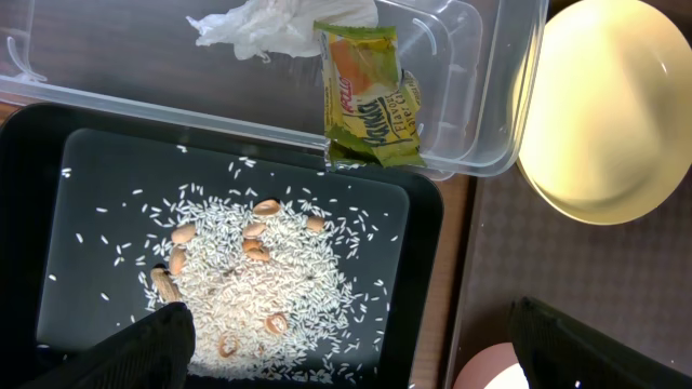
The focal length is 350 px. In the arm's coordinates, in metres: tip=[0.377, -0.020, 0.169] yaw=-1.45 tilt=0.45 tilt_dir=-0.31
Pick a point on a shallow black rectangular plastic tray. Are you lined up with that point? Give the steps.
Shallow black rectangular plastic tray: pixel (37, 131)
Going straight down, the gripper lands at: (301, 228)
Error right in the image ≈ -0.159 m
Error up in the image ≈ 0.065 m
Image right, in the arm's axes = (cos(yaw), sin(yaw)) = (cos(-1.45), sin(-1.45)) = (0.121, -0.993)
Image up, in the arm's axes = (-sin(yaw), cos(yaw)) = (0.993, 0.121)
Move = error right × image right + error up × image up = -0.159 × (0.121, -0.993) + 0.065 × (0.993, 0.121) = (0.045, 0.166) m
New position = tip + move = (0.377, -0.020) + (0.045, 0.166) = (0.422, 0.146) m
Distance to move = √(0.045² + 0.166²) = 0.172 m
Lined up (within 0.02 m)? 0.172 ≥ 0.02, so no
